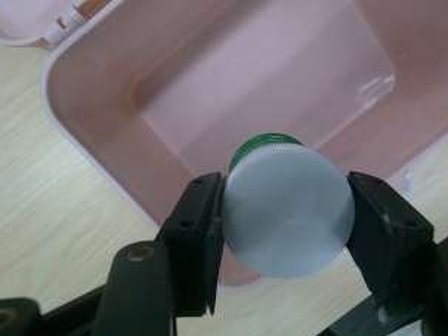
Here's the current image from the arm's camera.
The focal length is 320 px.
Query: Work out how far the small bottle near (287, 205) is from the camera's viewpoint. Use millimeters. Just the number.
Result: 93
Query: how wide would u say the small bottle near (287, 205) is
Use millimeters. Just the number.
Result: 39
